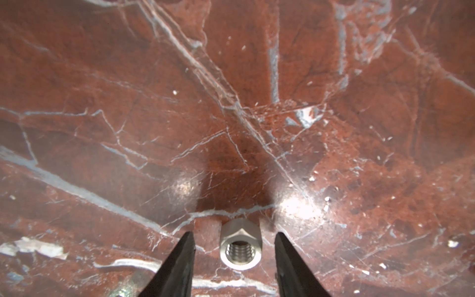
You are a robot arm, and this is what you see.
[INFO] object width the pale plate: No pale plate in view
[INFO] the silver nut width (real): 23 millimeters
